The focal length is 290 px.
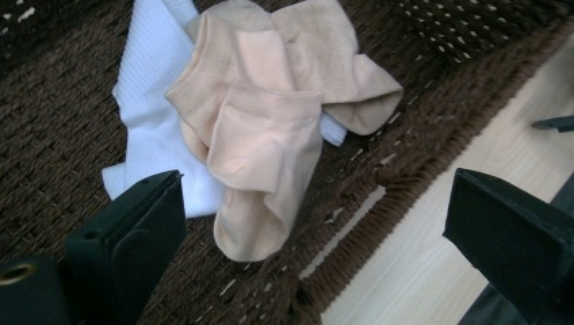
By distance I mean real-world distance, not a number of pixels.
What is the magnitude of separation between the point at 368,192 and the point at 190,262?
14.3cm

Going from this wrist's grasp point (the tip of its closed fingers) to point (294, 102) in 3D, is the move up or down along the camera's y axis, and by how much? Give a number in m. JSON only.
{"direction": "up", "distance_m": 0.049}

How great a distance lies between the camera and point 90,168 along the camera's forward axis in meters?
0.217

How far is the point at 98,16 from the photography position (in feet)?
0.740

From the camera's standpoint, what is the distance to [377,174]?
0.633 feet

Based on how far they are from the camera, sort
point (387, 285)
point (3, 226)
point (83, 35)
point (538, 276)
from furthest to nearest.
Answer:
point (387, 285) → point (83, 35) → point (3, 226) → point (538, 276)

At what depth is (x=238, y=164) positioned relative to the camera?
0.611 ft

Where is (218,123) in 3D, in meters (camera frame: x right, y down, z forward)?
(-0.044, -0.025, 0.187)

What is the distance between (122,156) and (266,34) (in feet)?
0.463

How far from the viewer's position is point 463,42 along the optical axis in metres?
0.241

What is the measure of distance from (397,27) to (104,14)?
0.247 metres

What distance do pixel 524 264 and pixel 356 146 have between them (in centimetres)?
19.2

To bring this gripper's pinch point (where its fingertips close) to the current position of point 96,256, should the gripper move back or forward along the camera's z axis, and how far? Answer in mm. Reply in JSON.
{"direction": "back", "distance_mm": 56}

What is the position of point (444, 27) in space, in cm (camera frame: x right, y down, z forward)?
(13.2, -11.3, 24.4)

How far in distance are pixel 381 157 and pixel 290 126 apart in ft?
0.218

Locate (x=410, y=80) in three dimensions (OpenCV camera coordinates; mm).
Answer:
(113, -75, 267)

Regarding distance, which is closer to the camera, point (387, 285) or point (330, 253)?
point (330, 253)

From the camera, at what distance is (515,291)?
0.232 feet

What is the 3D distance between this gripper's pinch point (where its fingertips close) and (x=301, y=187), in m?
0.088

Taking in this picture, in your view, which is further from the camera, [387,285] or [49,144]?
[387,285]

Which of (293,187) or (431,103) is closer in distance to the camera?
(293,187)

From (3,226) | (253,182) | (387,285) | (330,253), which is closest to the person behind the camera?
(330,253)

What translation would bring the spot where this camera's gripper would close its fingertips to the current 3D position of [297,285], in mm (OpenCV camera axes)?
(-4, 57, 42)

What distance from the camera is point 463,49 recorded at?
0.246 metres

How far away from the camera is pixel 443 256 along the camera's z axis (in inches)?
10.55

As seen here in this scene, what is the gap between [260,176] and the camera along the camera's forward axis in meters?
0.180

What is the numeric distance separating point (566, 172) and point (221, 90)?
35.2cm
